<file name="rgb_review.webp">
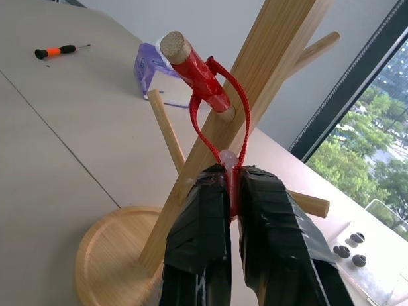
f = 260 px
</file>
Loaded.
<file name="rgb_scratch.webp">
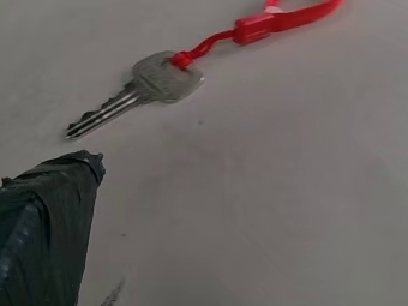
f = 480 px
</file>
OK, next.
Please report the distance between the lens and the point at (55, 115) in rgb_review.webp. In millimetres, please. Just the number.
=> 340
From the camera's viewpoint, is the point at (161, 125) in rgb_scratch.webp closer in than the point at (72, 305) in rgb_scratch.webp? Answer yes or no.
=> No
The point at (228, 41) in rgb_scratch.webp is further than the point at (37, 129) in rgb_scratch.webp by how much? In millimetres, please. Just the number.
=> 26
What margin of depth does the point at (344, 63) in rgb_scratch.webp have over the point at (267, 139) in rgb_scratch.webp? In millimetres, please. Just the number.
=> 23
